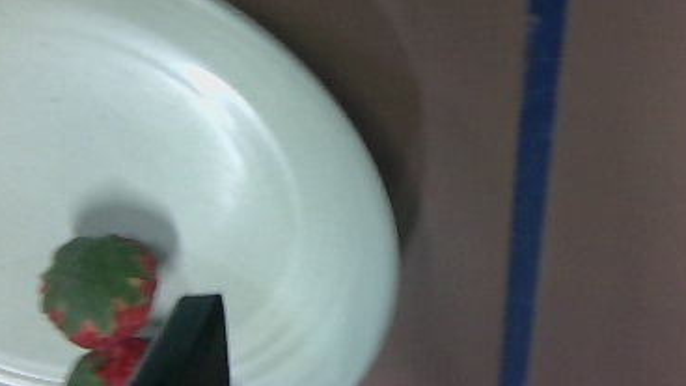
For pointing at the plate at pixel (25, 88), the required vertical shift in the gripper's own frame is up.
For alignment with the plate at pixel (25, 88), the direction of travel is left.
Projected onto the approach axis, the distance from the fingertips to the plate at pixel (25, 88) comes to 7.4 cm.
